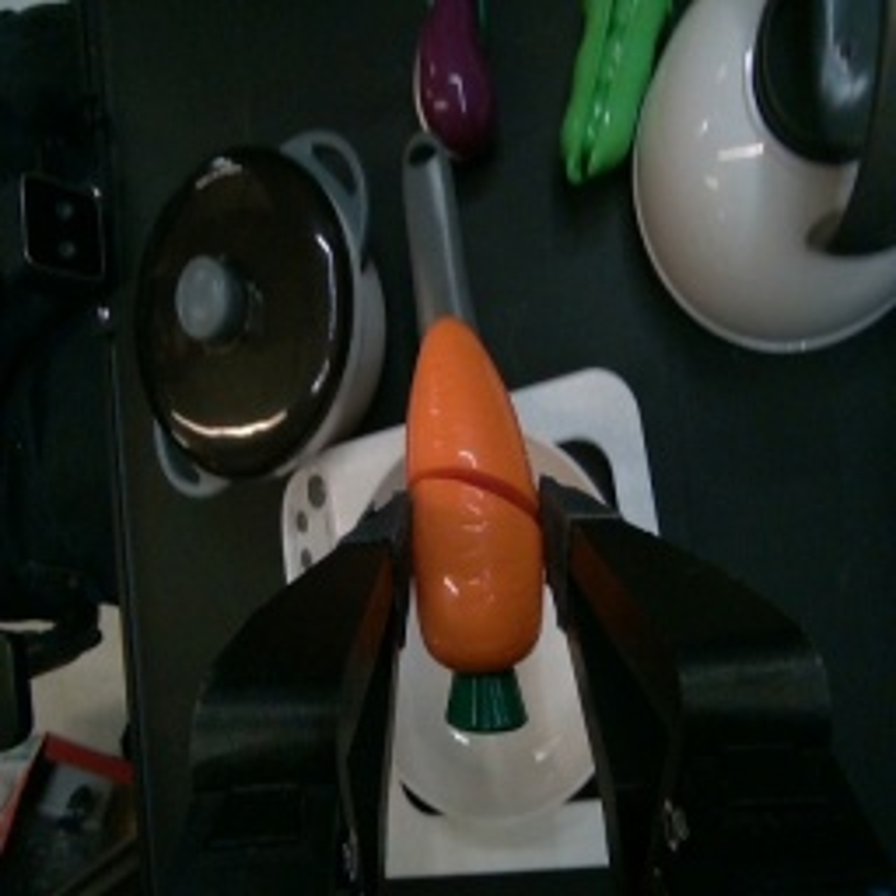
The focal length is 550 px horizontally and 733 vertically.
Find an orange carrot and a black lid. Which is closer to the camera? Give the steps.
Orange carrot: pixel (474, 491), depth ≈ 13.0 cm
Black lid: pixel (246, 309), depth ≈ 23.3 cm
Depths: 13.0 < 23.3
Answer: orange carrot
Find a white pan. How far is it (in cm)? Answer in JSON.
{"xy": [530, 778], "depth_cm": 24.5}
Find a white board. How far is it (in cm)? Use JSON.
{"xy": [624, 439], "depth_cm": 23.6}
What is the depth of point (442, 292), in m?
0.234
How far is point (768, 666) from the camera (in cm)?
7.2
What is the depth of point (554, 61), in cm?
27.5
